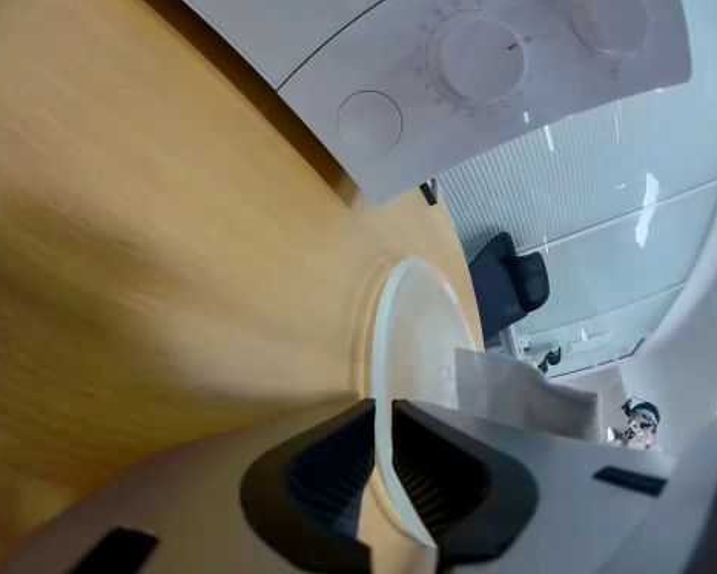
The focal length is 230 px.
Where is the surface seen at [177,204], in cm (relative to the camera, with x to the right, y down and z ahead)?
(-6.9, -3.1, 7.4)

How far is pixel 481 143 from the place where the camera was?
11.1 cm

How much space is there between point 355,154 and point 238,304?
0.358 ft

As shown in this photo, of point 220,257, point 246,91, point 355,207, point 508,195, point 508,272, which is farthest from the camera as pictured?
point 508,272

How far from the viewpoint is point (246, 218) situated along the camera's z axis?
0.321 feet

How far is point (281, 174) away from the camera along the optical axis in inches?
4.81

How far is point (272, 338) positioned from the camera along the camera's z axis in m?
0.09

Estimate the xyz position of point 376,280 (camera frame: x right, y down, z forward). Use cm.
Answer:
(1.4, -0.5, 17.1)

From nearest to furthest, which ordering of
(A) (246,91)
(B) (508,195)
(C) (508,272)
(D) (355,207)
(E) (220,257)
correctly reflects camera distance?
(E) (220,257) < (A) (246,91) < (D) (355,207) < (B) (508,195) < (C) (508,272)

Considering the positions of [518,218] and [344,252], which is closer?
[344,252]

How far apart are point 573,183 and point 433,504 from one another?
3.821 feet

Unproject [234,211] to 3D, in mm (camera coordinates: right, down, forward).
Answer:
(-55, -33, 93)

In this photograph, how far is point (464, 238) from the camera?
1017 mm

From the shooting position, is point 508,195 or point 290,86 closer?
point 290,86

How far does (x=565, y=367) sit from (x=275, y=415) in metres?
3.34

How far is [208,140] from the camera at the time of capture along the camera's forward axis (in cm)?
8.9

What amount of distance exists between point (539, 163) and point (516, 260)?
43.2cm

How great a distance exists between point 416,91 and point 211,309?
139 mm

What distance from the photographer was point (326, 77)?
0.10m

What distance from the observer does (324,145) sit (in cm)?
13.0

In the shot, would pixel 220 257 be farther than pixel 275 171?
No

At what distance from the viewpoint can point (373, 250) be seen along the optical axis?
181 mm

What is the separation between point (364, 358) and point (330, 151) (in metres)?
0.13
